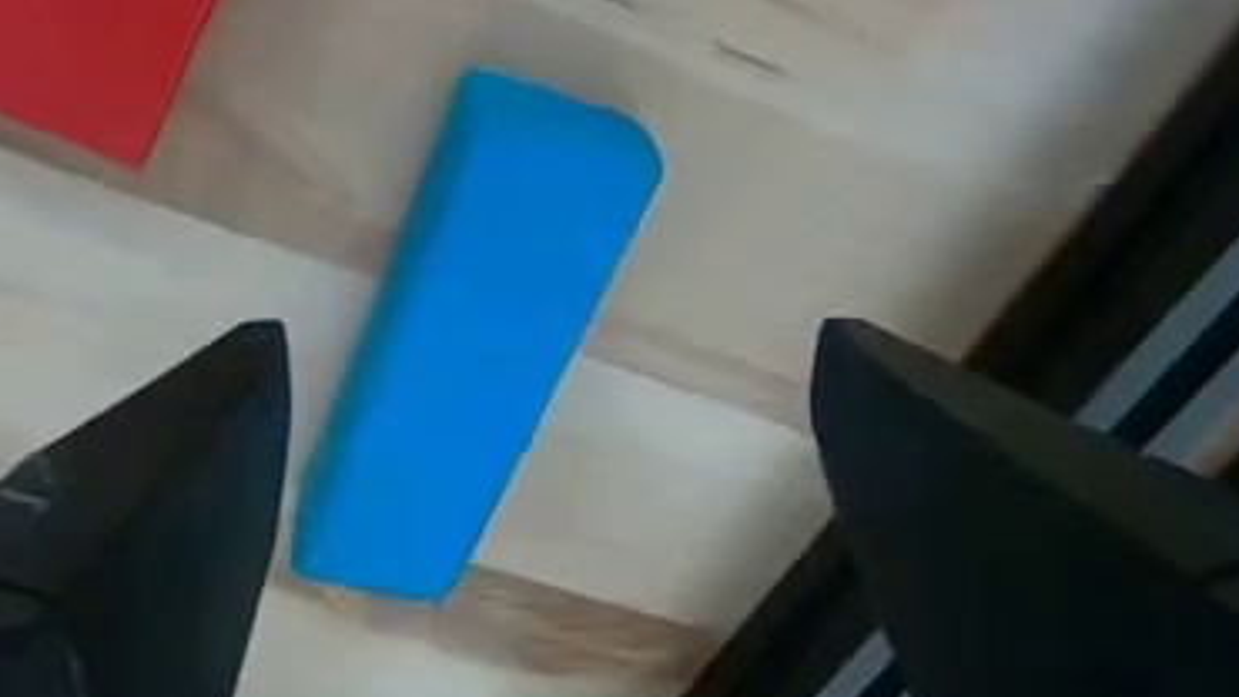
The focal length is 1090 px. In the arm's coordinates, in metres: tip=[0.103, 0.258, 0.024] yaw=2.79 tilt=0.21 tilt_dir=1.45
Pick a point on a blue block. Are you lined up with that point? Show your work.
Blue block: pixel (540, 169)
Spot straight below the gripper: (556, 257)
Offset right in the picture ~ -0.002 m
Offset up in the picture ~ 0.011 m
Picture right, in the arm's axes = (cos(yaw), sin(yaw)) = (cos(2.79), sin(2.79)) = (-0.939, 0.344)
Picture up, in the arm's axes = (-sin(yaw), cos(yaw)) = (-0.344, -0.939)
Move = offset right * picture right + offset up * picture up = -0.002 * (-0.939, 0.344) + 0.011 * (-0.344, -0.939) = (-0.002, -0.011) m
Goal = tip + move = (0.103, 0.258) + (-0.002, -0.011) = (0.101, 0.247) m
Length of the move = sqrt((-0.002)**2 + (-0.011)**2) = 0.011 m
Lined up (within 0.02 m)? 0.011 < 0.02, so yes
